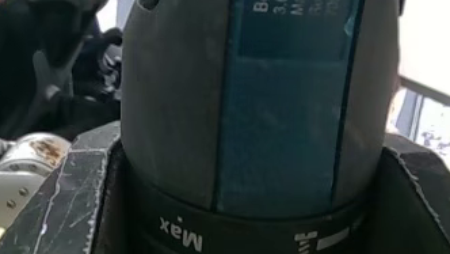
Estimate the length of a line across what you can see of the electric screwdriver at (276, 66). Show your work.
True size ≈ 3.6 cm
Edge pixels: (125, 55), (396, 75)
Apparent size = √((396 - 125)² + (75 - 55)²) = 272 px
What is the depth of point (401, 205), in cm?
7.2
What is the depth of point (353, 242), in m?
0.080
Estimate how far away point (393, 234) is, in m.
0.074
